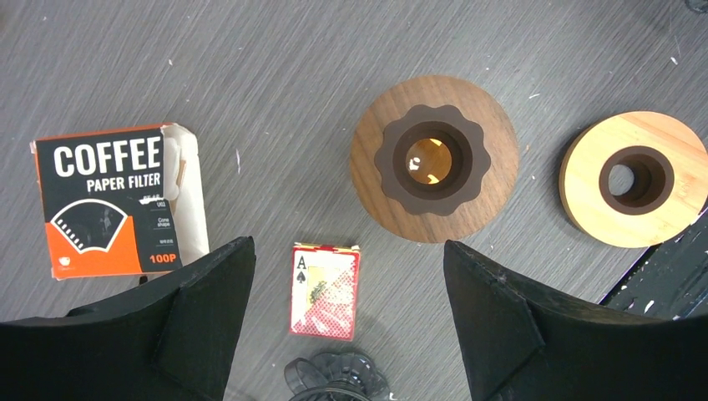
From the wrist camera view, is the box seen at (118, 175) on the gripper's left side? (Y/N)
Y
How far must the end effector move forward until its tips are level with the box seen at (118, 175)?
14.6 cm
